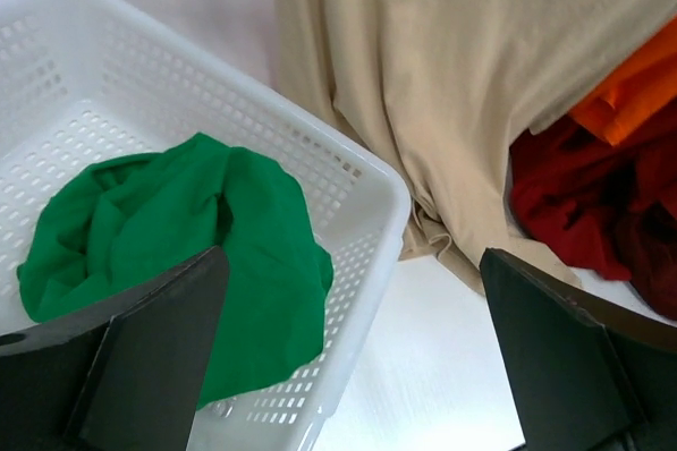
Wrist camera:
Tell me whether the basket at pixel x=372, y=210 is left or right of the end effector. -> right
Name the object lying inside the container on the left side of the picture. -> It is a crumpled piece of green cloth.
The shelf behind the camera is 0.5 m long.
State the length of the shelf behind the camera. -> 0.5 m
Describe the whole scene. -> A white perforated plastic basket on the left holds a crumpled green cloth. To the right, beige, dark red and orange fabrics lie on a white surface. Two dark gripper fingers reach in from the bottom corners.
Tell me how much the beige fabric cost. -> Can't tell from the photo.
